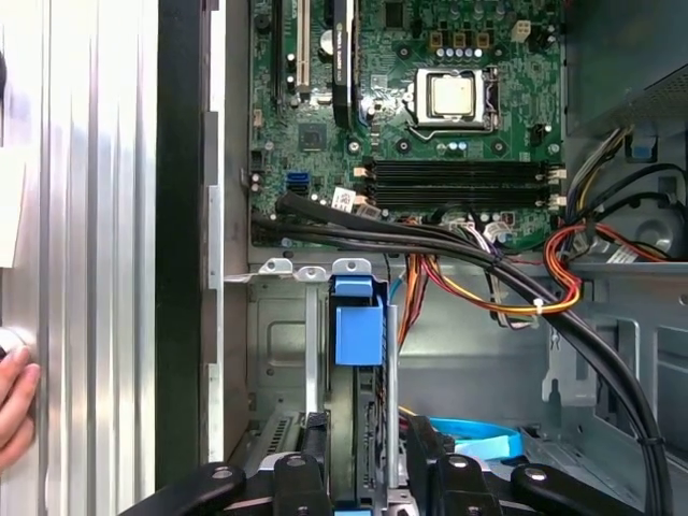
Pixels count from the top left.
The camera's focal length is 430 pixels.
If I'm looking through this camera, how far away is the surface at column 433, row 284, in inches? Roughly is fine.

About 14 inches from the camera.

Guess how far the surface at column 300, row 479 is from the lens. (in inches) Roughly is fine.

The surface at column 300, row 479 sits about 4 inches away.

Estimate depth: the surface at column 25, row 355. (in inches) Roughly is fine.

I'd estimate 13 inches.

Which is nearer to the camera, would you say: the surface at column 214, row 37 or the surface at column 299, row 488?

The surface at column 299, row 488 is closer to the camera.

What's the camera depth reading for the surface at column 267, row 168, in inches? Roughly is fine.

Estimated at 13 inches.

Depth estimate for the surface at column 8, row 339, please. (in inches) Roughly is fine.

Looks like 13 inches.

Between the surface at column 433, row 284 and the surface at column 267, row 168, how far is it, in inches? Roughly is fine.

Somewhere around 6 inches.

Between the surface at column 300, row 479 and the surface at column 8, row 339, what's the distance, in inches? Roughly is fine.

Around 14 inches.

